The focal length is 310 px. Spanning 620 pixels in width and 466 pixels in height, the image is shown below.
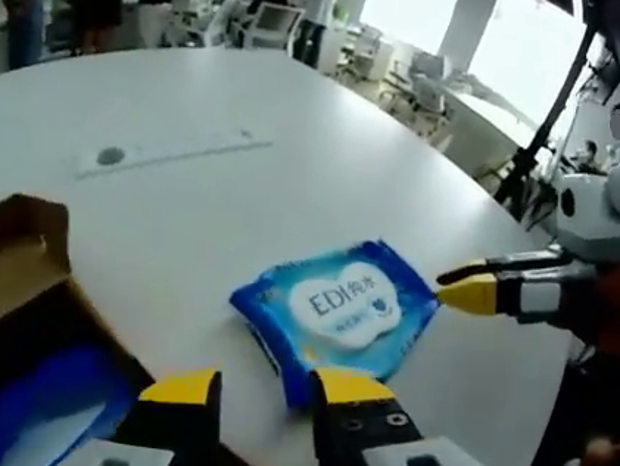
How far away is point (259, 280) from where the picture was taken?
0.768ft

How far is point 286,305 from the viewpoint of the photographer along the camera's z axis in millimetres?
229

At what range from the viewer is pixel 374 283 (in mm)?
284

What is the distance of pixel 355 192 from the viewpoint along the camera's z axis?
1.469ft

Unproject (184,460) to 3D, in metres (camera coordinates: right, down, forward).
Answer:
(-0.027, 0.054, 0.055)

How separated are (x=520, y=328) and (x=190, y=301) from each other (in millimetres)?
429

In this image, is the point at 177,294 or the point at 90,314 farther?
the point at 177,294

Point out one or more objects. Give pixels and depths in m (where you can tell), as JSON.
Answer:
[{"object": "long flat cable cover", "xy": [173, 152]}, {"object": "white table", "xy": [229, 192], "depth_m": 0.362}]

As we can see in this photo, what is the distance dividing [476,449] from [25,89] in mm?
948

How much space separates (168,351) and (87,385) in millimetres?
90

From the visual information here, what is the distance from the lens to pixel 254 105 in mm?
569

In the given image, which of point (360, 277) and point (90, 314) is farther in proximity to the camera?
point (360, 277)

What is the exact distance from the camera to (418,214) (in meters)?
0.465

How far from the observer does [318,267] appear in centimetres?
27.3

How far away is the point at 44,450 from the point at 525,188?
87.77 inches

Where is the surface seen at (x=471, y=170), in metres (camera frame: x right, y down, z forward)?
(1.179, -0.442, 2.008)

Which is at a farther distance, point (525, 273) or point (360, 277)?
point (360, 277)

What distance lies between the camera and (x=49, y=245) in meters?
0.156
